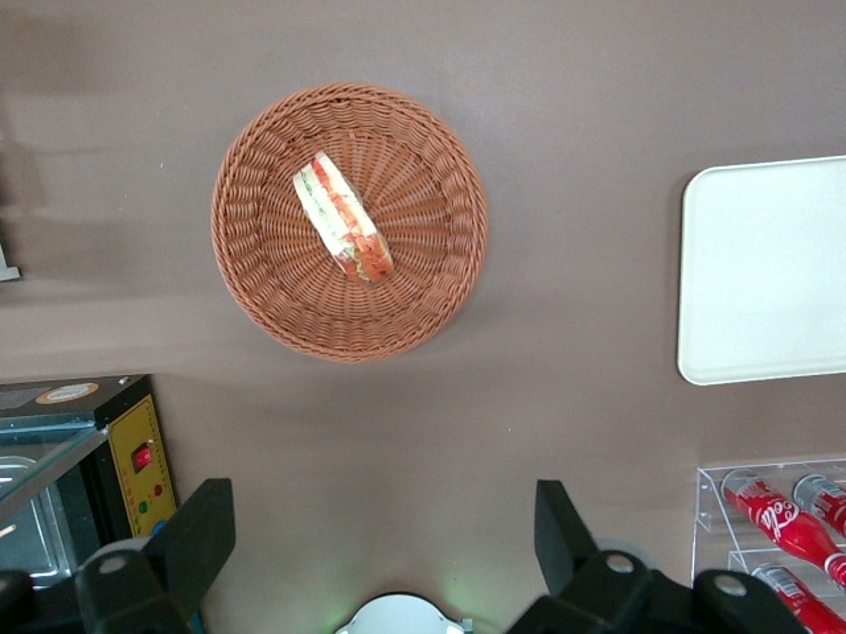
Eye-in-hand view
narrower than 21 cm, the reddish-brown wicker basket at pixel (265,264)? Write 1 for yes and 0 for no.

0

Can you estimate how far the sandwich at pixel (341,218) is from the reddish-brown wicker basket at pixel (265,264)? Answer in centimeters.

15.2 cm

Distance of the yellow panel at pixel (134,456) from the lens? Answer in centimeters.

58.7 cm

